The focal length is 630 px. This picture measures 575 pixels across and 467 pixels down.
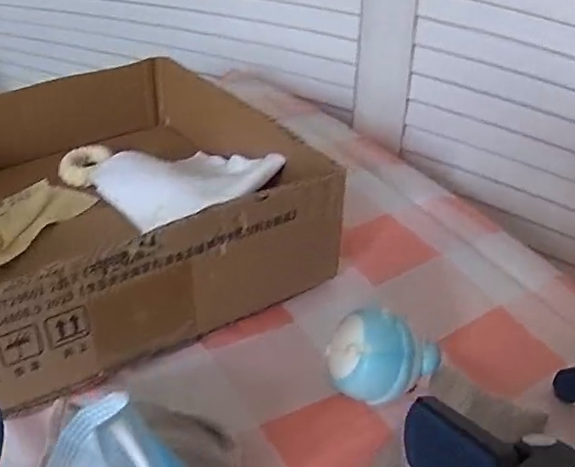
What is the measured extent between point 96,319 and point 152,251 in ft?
0.140

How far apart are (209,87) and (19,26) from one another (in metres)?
0.591

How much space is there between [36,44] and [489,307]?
780 millimetres

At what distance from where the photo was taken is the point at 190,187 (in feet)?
1.320

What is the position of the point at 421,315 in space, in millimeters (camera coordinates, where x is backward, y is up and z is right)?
(-360, -47, 79)

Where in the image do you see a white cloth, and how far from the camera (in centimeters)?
[187,184], 40.5 centimeters

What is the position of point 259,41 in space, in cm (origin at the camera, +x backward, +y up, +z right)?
(-64.9, 20.4, -2.6)

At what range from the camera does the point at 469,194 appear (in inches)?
21.79

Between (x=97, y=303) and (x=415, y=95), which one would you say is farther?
(x=415, y=95)

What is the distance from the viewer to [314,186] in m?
0.329

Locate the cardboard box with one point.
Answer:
(127,277)

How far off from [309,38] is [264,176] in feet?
0.917

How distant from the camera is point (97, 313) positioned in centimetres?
28.5

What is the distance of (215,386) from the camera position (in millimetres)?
315

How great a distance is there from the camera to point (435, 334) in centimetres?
34.9

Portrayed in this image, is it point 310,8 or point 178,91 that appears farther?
point 310,8

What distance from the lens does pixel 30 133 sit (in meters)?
0.469

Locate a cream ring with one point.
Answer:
(85, 167)

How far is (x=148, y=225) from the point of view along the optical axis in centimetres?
38.4

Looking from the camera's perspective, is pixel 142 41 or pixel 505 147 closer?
pixel 505 147
